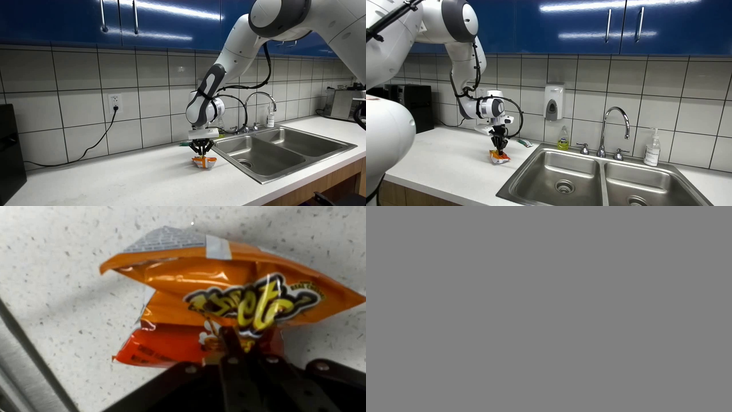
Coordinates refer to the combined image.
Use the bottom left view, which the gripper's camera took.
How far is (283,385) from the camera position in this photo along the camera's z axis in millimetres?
101

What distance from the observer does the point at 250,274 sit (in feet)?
0.445

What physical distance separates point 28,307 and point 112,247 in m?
0.074

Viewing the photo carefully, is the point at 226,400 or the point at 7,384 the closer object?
the point at 226,400

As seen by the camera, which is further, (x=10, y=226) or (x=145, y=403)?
(x=10, y=226)

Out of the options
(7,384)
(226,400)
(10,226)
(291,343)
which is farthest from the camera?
(7,384)

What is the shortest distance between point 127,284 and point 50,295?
53 millimetres

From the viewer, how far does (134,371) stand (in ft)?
0.712

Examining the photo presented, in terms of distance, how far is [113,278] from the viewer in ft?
0.626

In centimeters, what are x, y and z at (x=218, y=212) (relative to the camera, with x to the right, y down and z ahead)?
(2.0, -5.5, 17.3)

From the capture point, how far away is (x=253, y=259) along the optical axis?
0.426 ft

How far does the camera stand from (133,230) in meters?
0.179

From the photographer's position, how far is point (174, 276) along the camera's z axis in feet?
0.451

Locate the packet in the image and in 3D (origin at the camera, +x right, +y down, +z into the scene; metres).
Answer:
(227, 292), at (0.020, -0.007, 0.138)

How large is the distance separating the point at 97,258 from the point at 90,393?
0.105 meters

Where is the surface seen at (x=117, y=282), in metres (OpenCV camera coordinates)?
(-0.042, -0.017, 0.192)

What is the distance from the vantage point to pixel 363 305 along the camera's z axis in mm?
190

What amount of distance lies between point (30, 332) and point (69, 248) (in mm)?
70
